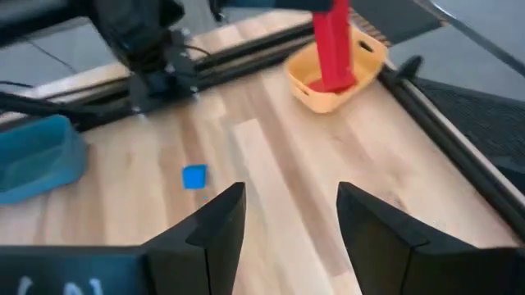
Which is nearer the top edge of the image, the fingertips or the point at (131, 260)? The fingertips are closer to the top edge than the point at (131, 260).
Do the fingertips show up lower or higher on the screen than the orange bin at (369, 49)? In the image, the fingertips appear lower than the orange bin at (369, 49).
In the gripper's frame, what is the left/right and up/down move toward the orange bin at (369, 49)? The in-plane displacement from the gripper axis to the orange bin at (369, 49) amounts to 165 millimeters to the right and 59 millimeters up.
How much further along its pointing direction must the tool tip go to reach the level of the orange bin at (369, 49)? 389 millimeters.
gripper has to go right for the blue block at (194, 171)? No
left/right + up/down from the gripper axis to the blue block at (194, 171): It's 118 millimeters to the left and 112 millimeters down.
